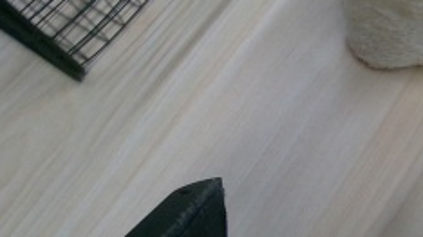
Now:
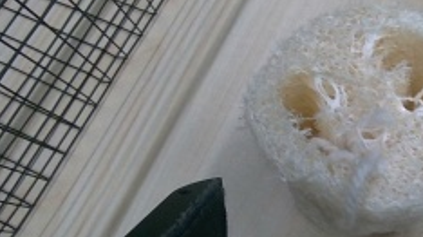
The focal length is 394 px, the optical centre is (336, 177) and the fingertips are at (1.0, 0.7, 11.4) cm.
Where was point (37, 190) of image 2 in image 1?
[129, 14]
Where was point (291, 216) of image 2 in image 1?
[340, 55]
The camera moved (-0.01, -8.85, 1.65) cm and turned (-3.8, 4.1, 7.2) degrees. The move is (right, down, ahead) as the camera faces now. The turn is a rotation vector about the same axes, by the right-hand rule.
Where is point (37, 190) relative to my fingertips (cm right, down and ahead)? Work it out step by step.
In image 1: (129, 14)
Lens distortion: small
Corrected for the turn = (129, 14) rotated by (3.8, -4.1, -7.2) degrees = (63, 6)
Shift in y = 6 - 190 = -184 px
Pixels from centre = 6 - 177 = -171 px
Depth = (focal length · move down - pixels from centre · move ahead) / shift = (394 · (-8.85) - (-171) · 1.65) / (-184) = (-3486.9 - (-282.15)) / (-184) = -3204.75 / (-184) = 17.4 cm
Right of the camera ≈ -13.4 cm
Down from the camera ≈ 0.6 cm
From the fingertips = (right, down, depth) - fingertips = (-13.4, 0.6, 17.4) - (1.0, 0.7, 11.4) = (-14.4, -0.1, 6.0) cm
Between the fingers? no
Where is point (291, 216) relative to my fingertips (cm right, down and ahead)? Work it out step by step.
In image 1: (340, 55)
Lens distortion: small
Corrected for the turn = (340, 55) rotated by (3.8, -4.1, -7.2) degrees = (294, 28)
Shift in y = 28 - 216 = -188 px
Pixels from centre = 28 - 177 = -149 px
Depth = (focal length · move down - pixels from centre · move ahead) / shift = (394 · (-8.85) - (-149) · 1.65) / (-188) = (-3486.9 - (-245.85)) / (-188) = -3241.05 / (-188) = 17.2 cm
Right of the camera = (x - centre x) · depth / focal length = (291 - 336) · 17.2 / 394 = -2.0 cm
Down from the camera = (y - centre y) · depth / focal length = (216 - 177) · 17.2 / 394 = 1.7 cm
From the fingertips = (right, down, depth) - fingertips = (-2.0, 1.7, 17.2) - (1.0, 0.7, 11.4) = (-3.0, 1.0, 5.8) cm
Between the fingers? no
